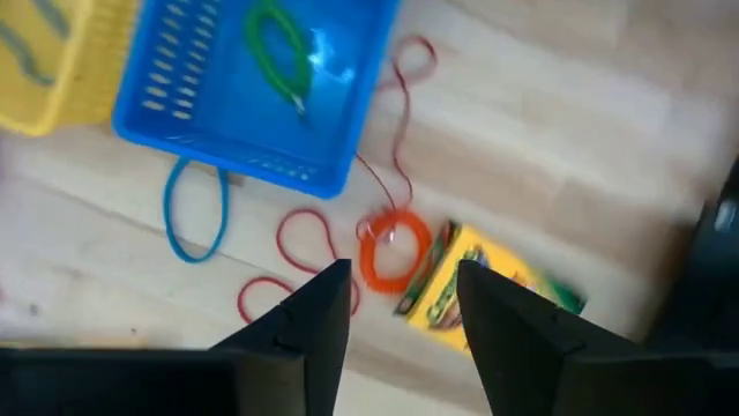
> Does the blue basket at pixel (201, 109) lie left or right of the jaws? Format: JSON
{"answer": "left"}
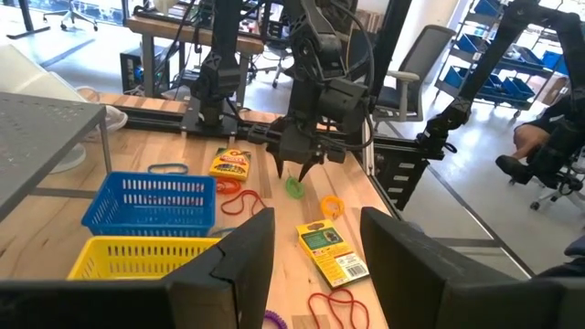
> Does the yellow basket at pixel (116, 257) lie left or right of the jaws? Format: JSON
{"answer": "left"}
